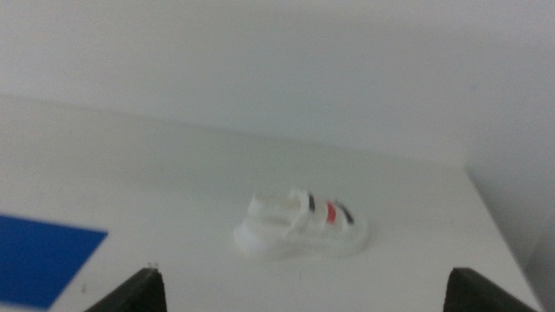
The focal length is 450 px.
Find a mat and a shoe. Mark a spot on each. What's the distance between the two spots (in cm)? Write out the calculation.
Mat: pixel (20, 256), depth ≈ 36.8 cm
Shoe: pixel (299, 226), depth ≈ 41.8 cm
Gap in the image plane ≈ 22.7 cm
Depth gap = 41.8 - 36.8 = 5.0 cm
Total distance = sqrt(gap in the image plane^2 + depth gap^2) = sqrt(22.7^2 + 5.0^2) = 23.2 cm
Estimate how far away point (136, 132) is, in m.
0.590
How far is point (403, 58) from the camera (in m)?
0.591
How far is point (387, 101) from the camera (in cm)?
62.0
